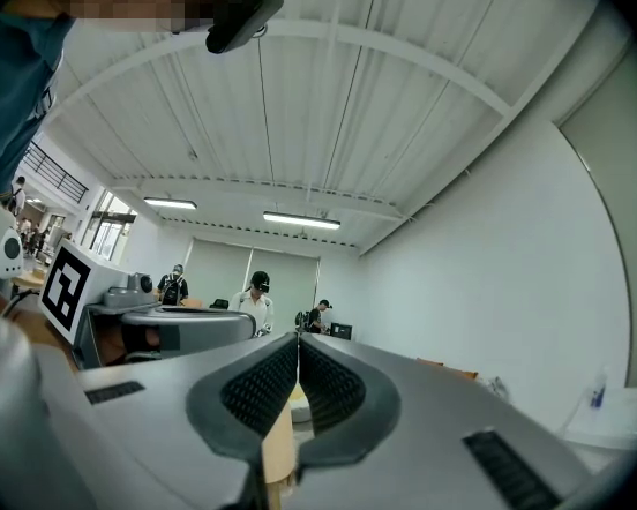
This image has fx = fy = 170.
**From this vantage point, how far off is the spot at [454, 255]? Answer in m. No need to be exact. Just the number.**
1.6

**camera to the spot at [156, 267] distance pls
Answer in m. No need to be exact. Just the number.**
3.4

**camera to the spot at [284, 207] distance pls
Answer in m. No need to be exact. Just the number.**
2.8

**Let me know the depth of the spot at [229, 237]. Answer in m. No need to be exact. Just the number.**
3.9

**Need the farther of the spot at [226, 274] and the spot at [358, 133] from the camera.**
spot at [226, 274]

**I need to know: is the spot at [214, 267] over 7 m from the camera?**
nope

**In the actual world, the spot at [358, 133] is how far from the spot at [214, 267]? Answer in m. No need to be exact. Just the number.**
4.0

